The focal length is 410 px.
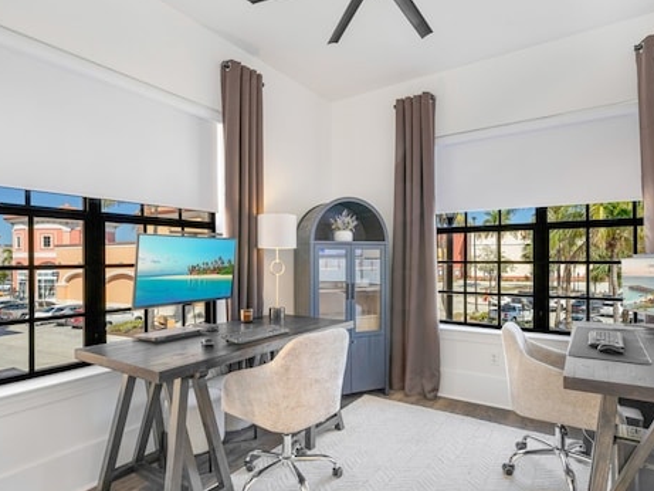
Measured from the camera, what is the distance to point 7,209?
6.84 feet

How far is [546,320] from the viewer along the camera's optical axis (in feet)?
11.2

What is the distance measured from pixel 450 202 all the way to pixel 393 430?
203 centimetres

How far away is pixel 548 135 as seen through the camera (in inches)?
130

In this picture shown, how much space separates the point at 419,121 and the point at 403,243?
110 cm

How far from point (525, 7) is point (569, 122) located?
36.9 inches

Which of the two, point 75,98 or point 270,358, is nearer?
point 75,98

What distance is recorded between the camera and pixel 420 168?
3.66 meters

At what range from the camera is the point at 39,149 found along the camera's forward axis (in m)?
2.08

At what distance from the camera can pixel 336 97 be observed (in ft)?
14.0

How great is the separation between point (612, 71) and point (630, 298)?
171 centimetres

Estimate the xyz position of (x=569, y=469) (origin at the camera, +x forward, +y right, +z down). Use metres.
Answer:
(2.10, 1.27, 1.17)

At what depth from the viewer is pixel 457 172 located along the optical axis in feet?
12.2

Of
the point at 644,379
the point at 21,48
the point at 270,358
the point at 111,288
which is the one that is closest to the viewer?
the point at 644,379

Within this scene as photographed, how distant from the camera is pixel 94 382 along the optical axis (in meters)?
2.23

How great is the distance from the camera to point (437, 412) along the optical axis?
10.5 ft

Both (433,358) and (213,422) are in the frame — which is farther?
(433,358)

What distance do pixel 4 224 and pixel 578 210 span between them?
3.90m

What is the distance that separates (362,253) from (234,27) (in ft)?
6.70

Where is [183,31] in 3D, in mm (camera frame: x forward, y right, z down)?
(2815, -981, -1456)

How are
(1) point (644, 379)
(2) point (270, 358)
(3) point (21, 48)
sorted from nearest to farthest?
(1) point (644, 379) → (3) point (21, 48) → (2) point (270, 358)

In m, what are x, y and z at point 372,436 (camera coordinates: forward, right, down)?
(2.76, 0.31, 1.32)

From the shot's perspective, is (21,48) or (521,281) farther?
(521,281)
